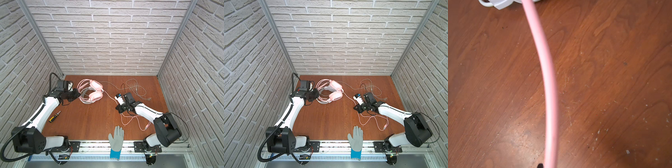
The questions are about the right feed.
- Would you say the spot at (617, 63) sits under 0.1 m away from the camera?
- nope
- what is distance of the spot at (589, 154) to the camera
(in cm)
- 15.2 cm
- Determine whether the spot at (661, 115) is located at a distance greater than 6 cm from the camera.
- yep
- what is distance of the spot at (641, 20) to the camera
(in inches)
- 6.8 in
